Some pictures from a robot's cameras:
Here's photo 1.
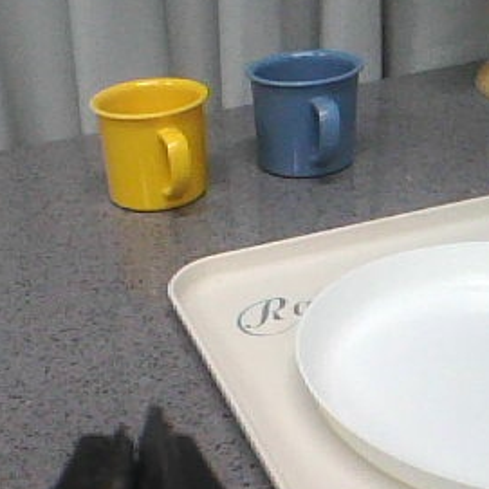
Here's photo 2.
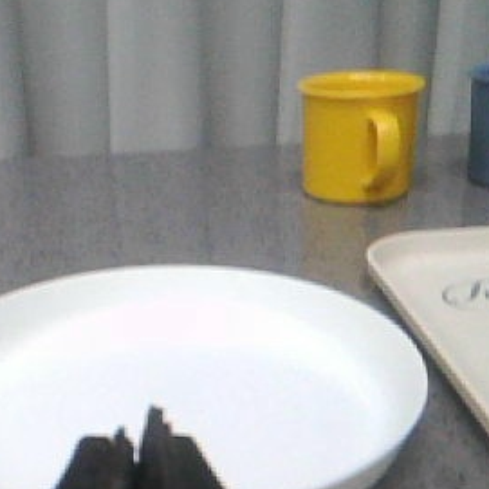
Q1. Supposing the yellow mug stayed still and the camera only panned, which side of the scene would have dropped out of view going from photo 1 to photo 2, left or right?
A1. right

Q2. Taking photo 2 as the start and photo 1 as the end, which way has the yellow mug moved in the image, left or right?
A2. left

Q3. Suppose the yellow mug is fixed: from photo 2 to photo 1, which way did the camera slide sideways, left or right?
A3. right

